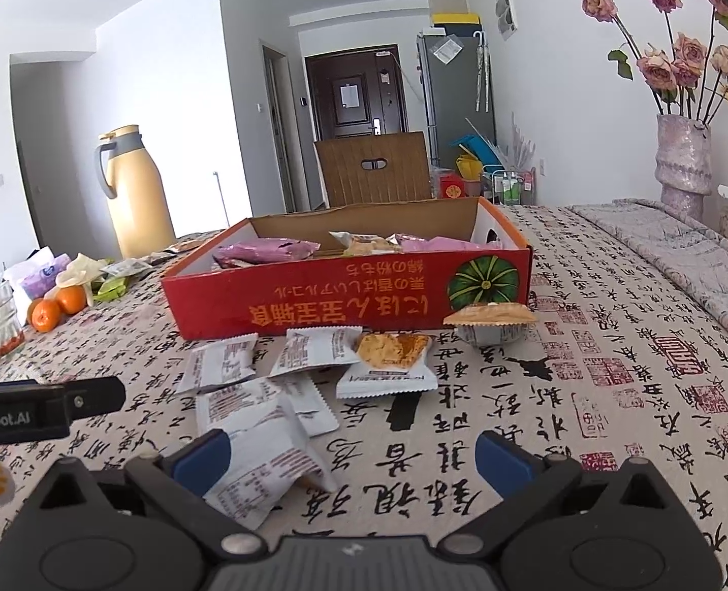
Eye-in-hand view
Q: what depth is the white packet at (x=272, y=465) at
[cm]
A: I'd say 16.2 centimetres.
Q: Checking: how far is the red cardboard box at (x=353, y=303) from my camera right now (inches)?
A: Its depth is about 12.1 inches.
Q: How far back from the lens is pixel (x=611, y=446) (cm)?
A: The camera is 16.9 centimetres from pixel (x=611, y=446).
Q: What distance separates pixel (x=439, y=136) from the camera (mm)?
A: 2921 millimetres, roughly.
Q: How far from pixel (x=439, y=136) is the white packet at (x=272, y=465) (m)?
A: Close to 3.173 metres.
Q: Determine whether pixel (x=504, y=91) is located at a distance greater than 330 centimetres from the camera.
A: no
